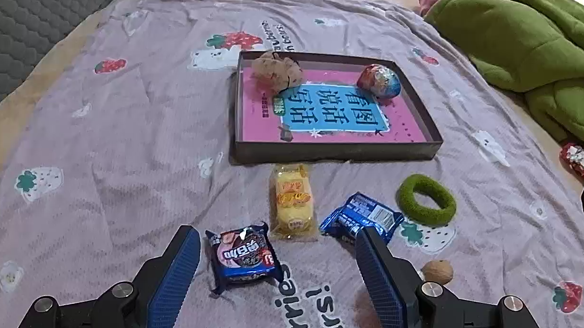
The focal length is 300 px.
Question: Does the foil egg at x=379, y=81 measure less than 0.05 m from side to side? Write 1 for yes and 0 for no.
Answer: 0

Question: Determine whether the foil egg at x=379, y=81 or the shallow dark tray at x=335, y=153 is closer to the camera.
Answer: the shallow dark tray

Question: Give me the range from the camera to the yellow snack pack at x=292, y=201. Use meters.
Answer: 0.312 m

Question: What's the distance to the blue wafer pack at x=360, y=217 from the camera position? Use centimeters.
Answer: 29.8 cm

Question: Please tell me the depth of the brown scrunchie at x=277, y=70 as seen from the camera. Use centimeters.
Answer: 43.0 cm

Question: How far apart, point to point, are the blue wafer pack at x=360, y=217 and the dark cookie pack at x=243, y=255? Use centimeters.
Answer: 12.7 cm

